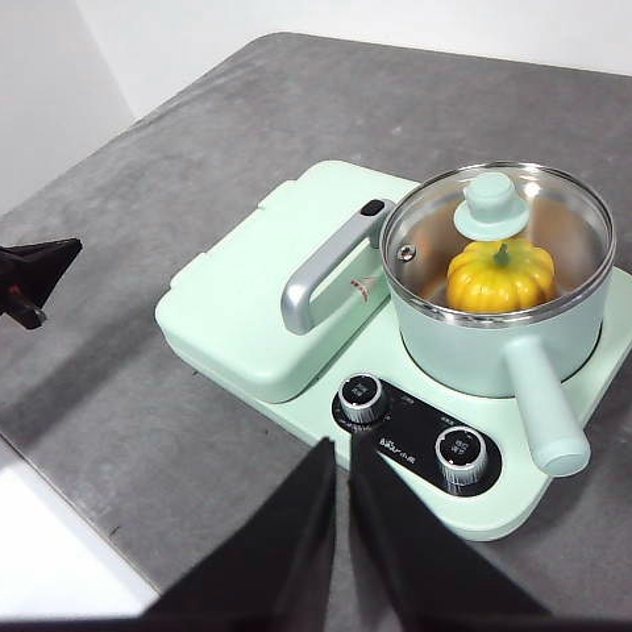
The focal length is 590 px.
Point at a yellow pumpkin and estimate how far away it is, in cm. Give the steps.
Pixel: (506, 275)
Edge pixels: (448, 278), (553, 272)
Apparent size = √((553 − 448)² + (278 − 272)²) = 105 px
True size ≈ 7.6 cm
Distance = focal length × true size / apparent size = 590 × 7.6 / 105 = 42.7 cm
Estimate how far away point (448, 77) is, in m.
0.853
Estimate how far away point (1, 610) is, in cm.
46.4
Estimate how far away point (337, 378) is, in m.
0.471
